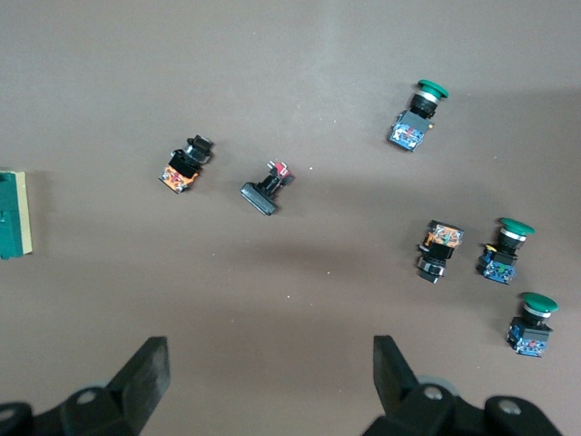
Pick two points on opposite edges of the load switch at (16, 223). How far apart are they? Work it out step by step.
Physical size ≈ 12.1 cm
Endpoints: (16, 172), (16, 257)
Size in pixels = 257 − 172 = 85 px
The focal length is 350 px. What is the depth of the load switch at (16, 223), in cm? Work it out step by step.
Depth = focal length × physical size / size in pixels = 350 × 12.1 / 85 = 49.8 cm
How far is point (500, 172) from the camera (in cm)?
43.8
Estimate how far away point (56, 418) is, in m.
0.101
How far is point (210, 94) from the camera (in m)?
0.450
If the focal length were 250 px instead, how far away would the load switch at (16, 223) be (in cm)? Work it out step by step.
Depth = focal length × physical size / size in pixels = 250 × 12.1 / 85 = 35.6 cm
